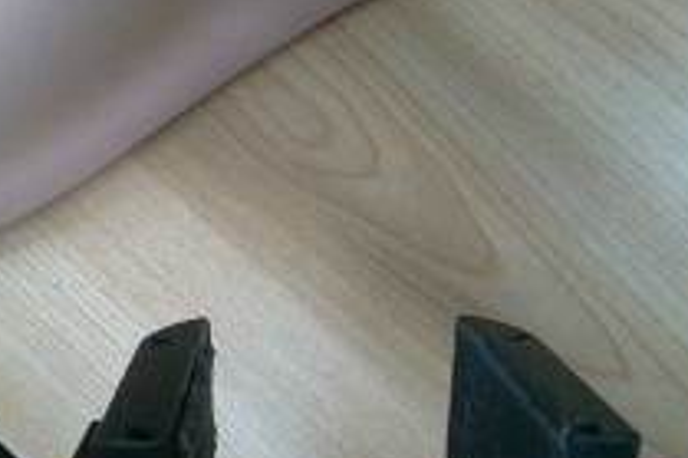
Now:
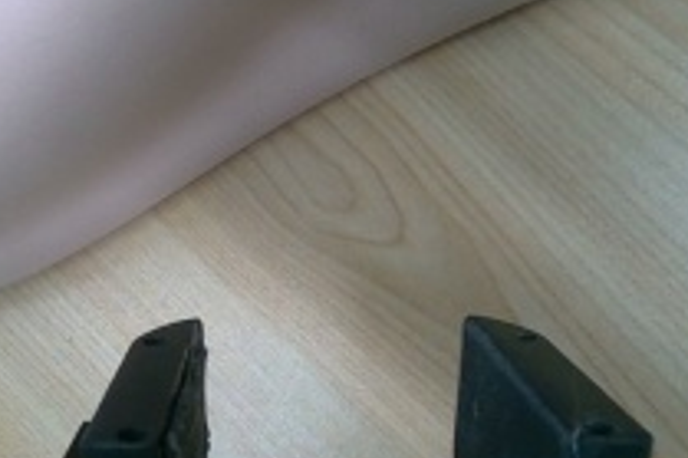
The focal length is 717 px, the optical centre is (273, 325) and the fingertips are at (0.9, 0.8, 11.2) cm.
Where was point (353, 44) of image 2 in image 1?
out of view
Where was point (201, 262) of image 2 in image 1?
[182, 201]
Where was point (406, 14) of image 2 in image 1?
out of view
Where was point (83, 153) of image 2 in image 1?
[64, 92]
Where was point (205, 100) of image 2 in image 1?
[183, 28]
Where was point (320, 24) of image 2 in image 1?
out of view
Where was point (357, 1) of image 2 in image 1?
out of view
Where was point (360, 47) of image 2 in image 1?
out of view
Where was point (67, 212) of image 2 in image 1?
[52, 145]
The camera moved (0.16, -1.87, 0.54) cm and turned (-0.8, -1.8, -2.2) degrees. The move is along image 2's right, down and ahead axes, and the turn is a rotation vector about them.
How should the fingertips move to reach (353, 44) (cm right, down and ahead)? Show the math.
In image 1: out of view, so can't triangulate
Depth: about 14.0 cm
Right of the camera = (x - centre x) * depth / focal length = (353 - 273) * 14.0 / 717 = 1.6 cm
Down from the camera = (y - centre y) * depth / focal length = (44 - 325) * 14.0 / 717 = -5.5 cm
Offset = (right, down, depth) - fingertips = (1.6, -5.5, 14.0) - (0.9, 0.8, 11.2) = (0.7, -6.3, 2.8) cm
If I closed now, would that point be between the fingertips? no
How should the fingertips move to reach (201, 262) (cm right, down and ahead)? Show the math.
In image 1: (182, 201)
Lens distortion: small
With the camera's turn undone = (182, 201) rotated by (0.8, 1.8, 2.2) degrees = (210, 188)
Shift in y = 188 - 262 = -74 px
Pixels from centre = 188 - 325 = -137 px
Depth = (focal length * move down - pixels from centre * move ahead) / shift = (717 * (-1.87) - (-137) * 0.54) / (-74) = (-1340.79 - (-73.98)) / (-74) = -1266.81 / (-74) = 17.1 cm
Right of the camera = (x - centre x) * depth / focal length = (201 - 273) * 17.1 / 717 = -1.7 cm
Down from the camera = (y - centre y) * depth / focal length = (262 - 325) * 17.1 / 717 = -1.5 cm
Offset = (right, down, depth) - fingertips = (-1.7, -1.5, 17.1) - (0.9, 0.8, 11.2) = (-2.6, -2.3, 5.9) cm
If I closed now, would that point be between the fingertips? no
